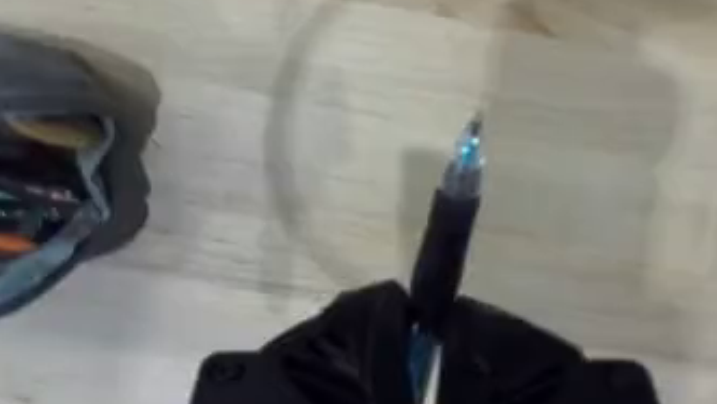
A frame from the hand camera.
the point at <694, 31> range from camera:
333 millimetres
depth at the point at <314, 65>:
346 millimetres
estimated 3D distance, the point at <283, 197> to the point at <104, 346>:
114 millimetres
